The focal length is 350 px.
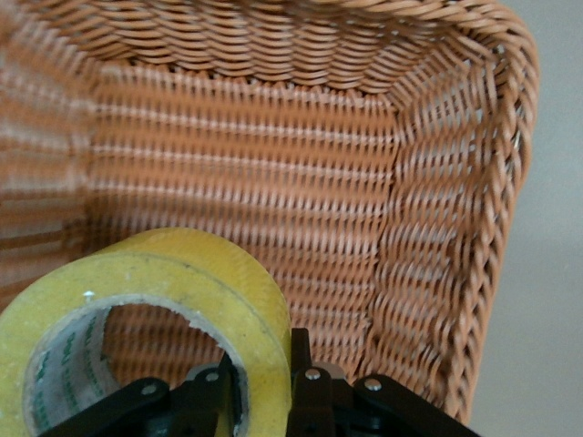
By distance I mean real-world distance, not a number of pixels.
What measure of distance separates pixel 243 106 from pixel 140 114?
2.19 inches

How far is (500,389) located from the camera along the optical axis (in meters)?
0.242

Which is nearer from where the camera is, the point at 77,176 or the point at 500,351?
the point at 77,176

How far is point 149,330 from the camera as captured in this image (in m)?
0.210

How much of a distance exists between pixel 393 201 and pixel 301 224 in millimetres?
56

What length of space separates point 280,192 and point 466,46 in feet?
0.382

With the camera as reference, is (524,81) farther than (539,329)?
No

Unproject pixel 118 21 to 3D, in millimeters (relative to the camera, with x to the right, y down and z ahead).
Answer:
(-81, -92, 162)

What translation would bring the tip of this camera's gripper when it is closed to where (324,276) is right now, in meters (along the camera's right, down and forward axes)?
(0.030, -0.026, 0.050)

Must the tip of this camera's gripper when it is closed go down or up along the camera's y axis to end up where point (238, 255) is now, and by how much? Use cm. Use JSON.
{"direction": "up", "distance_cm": 4.6}

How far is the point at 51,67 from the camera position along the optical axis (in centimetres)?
16.6

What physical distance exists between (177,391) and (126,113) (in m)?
0.146

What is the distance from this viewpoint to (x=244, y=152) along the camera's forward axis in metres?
0.199

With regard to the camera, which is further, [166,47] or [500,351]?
[500,351]

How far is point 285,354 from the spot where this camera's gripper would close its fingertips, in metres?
0.048

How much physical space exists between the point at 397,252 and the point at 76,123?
0.189 meters

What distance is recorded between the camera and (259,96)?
0.196 metres

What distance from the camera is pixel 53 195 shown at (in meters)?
0.178

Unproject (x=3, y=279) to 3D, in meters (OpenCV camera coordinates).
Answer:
(-0.135, 0.027, 0.162)

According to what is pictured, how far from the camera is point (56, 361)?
4.93 inches

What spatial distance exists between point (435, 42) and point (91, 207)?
0.644ft

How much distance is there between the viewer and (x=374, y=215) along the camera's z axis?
21.2 cm

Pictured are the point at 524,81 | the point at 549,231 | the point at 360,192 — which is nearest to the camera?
the point at 524,81

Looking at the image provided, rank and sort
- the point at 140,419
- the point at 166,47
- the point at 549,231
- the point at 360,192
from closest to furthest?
1. the point at 140,419
2. the point at 166,47
3. the point at 360,192
4. the point at 549,231

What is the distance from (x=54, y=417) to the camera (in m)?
0.125

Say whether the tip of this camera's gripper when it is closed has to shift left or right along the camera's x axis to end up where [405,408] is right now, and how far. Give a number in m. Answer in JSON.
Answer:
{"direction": "right", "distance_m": 0.042}

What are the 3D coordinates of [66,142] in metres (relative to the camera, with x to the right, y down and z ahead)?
(-0.117, -0.040, 0.180)
